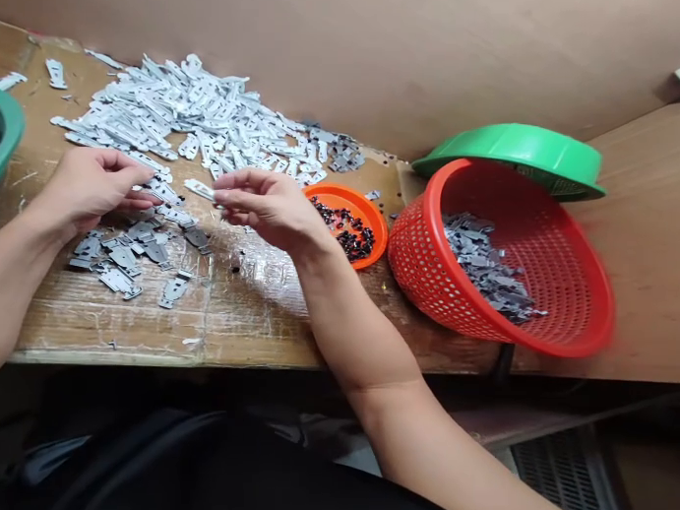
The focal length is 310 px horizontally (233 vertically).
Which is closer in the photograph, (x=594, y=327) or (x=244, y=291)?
(x=244, y=291)

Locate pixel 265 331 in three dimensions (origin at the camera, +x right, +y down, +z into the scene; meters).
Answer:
(-0.093, 0.131, 0.391)

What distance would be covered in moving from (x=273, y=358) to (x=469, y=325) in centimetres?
29.1

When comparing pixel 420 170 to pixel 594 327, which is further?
pixel 420 170

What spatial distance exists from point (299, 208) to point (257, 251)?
13.7 centimetres

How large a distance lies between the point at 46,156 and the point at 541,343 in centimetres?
71.2

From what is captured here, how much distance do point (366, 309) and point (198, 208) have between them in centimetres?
28.2

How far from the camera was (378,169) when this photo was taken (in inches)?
27.94

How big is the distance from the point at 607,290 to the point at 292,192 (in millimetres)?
617

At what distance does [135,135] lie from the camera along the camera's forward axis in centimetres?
39.5

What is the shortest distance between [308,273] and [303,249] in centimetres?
4.0

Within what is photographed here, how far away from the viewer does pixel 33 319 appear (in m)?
0.245

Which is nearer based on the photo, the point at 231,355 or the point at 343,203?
the point at 231,355

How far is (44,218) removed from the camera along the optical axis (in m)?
0.216

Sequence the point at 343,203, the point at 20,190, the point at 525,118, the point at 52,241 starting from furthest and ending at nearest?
1. the point at 525,118
2. the point at 343,203
3. the point at 20,190
4. the point at 52,241

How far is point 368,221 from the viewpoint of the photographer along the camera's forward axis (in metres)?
0.585

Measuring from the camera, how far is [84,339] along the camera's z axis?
0.265 m

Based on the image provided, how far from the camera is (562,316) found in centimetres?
66.7

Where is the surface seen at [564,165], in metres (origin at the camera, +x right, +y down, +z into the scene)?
(0.313, -0.168, 0.598)

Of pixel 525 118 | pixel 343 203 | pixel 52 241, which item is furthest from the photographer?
pixel 525 118

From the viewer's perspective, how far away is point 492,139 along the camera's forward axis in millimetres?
606

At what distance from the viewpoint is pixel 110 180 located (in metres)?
0.262

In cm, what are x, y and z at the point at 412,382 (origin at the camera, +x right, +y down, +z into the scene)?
(7.8, 18.8, 36.9)
